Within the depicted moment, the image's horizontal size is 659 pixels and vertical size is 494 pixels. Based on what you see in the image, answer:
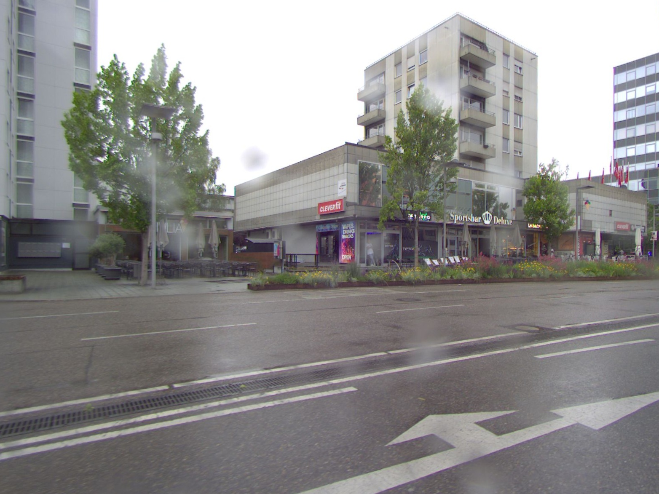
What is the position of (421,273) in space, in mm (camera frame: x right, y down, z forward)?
(3995, 1099, 17660)

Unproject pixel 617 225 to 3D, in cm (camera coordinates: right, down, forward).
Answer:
(2990, -217, 4115)

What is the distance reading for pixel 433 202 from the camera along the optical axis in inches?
1039

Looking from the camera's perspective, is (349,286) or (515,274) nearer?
(349,286)

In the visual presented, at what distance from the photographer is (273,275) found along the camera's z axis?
50.3ft

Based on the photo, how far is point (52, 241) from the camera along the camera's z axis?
2749cm

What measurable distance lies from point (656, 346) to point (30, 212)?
114 feet

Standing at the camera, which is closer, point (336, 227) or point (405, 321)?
point (405, 321)

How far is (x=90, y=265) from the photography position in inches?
1132

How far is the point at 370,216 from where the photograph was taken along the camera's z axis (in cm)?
2814

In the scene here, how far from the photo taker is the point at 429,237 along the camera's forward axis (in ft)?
103

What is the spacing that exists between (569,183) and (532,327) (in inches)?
1410

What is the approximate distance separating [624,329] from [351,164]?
21.1 m

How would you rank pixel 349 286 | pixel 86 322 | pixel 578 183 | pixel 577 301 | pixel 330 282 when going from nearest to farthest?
pixel 86 322, pixel 577 301, pixel 349 286, pixel 330 282, pixel 578 183

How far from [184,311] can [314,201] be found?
69.5 ft

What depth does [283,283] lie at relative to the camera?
15.2m

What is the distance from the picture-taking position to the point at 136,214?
17.1 m

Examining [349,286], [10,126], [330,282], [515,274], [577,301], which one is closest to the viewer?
[577,301]

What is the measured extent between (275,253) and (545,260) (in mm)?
14773

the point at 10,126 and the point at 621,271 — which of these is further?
the point at 10,126

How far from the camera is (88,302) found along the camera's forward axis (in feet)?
34.6

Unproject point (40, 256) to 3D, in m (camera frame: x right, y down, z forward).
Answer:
(-18.07, 0.58, 27.29)

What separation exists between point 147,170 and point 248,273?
240 inches
